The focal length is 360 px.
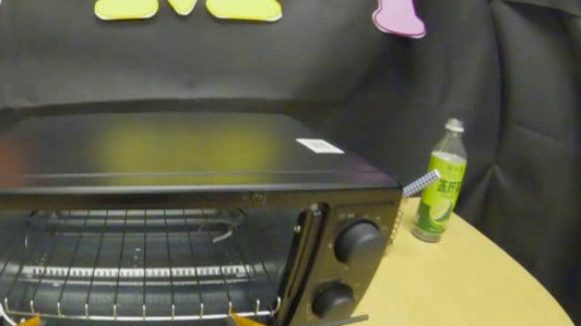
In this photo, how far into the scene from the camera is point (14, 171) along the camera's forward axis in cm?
17.6

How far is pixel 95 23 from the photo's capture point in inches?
20.14

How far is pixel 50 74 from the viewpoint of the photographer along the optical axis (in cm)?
48.9

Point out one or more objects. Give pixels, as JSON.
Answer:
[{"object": "light wood tabletop", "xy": [477, 323]}]

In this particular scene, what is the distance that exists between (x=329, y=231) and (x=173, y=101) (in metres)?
0.45

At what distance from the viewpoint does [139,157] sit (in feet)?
0.75

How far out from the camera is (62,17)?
48.4cm

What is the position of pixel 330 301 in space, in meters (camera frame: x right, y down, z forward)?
(0.038, 0.116, 0.257)

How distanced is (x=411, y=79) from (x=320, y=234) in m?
0.68

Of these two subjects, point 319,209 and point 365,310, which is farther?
point 365,310

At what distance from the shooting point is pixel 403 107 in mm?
798

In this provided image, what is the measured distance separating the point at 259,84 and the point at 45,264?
19.51 inches

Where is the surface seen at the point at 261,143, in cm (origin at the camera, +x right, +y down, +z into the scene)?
(-2.4, -1.8, 29.7)

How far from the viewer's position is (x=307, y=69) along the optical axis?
67.4 cm

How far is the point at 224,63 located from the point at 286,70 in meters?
0.12

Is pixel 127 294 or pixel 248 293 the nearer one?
pixel 127 294

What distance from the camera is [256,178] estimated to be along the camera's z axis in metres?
0.22

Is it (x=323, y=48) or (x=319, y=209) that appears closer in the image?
(x=319, y=209)
